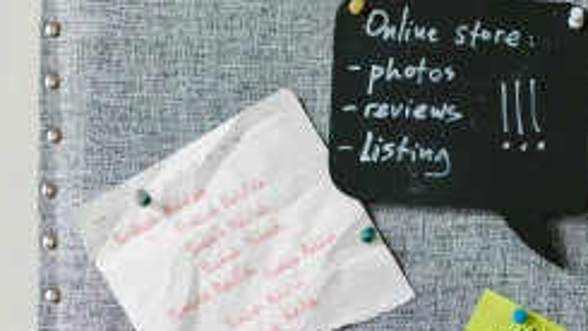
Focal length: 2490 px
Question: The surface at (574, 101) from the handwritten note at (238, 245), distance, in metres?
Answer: 0.19 meters

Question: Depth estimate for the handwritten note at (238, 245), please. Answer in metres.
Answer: 1.29 meters

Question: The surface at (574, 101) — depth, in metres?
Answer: 1.29 meters

